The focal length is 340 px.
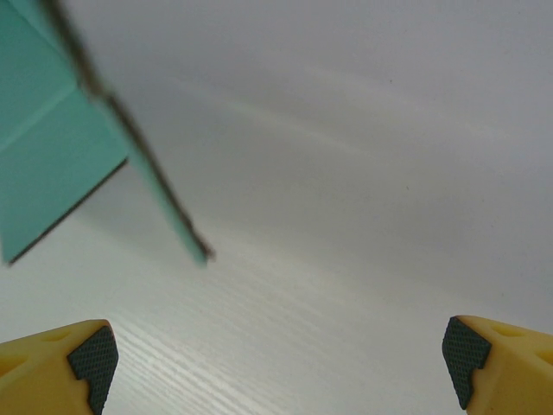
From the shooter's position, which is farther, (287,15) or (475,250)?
(287,15)

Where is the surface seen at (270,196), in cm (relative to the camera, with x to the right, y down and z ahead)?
(-0.5, -0.6, 19.6)

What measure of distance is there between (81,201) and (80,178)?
16 mm

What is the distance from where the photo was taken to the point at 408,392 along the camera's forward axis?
168 mm

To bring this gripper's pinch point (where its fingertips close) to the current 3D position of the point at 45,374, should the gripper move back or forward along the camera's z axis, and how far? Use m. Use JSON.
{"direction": "back", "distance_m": 0.026}

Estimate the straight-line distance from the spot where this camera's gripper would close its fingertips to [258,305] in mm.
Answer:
97

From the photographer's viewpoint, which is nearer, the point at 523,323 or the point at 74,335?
the point at 74,335

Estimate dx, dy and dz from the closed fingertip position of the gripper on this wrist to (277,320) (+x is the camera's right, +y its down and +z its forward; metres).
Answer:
(-0.001, 0.026, 0.091)

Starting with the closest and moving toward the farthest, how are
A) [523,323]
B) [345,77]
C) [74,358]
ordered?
[74,358], [523,323], [345,77]

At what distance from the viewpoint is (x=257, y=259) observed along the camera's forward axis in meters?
0.192

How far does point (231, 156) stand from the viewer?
0.204 metres

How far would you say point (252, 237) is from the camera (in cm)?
19.5

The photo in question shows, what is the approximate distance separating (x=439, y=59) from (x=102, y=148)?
21.5 centimetres

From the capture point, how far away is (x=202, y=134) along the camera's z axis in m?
0.210

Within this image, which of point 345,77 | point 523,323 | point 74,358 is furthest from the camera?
point 345,77

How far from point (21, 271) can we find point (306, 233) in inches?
7.46

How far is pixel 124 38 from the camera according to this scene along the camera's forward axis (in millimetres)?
232

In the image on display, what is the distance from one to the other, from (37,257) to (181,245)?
102 millimetres

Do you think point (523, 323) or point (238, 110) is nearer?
point (523, 323)

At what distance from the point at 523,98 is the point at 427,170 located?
0.206 feet

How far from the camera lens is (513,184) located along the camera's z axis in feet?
0.566

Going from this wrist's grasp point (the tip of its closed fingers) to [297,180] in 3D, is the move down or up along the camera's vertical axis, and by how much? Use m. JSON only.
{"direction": "up", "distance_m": 0.051}

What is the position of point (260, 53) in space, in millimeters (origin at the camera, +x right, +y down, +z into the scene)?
(-11, -96, 211)

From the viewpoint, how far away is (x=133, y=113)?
0.726 feet

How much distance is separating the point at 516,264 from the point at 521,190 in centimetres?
3.8

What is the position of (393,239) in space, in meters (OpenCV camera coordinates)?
(0.061, 0.017, 0.180)

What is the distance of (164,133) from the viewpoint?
215 millimetres
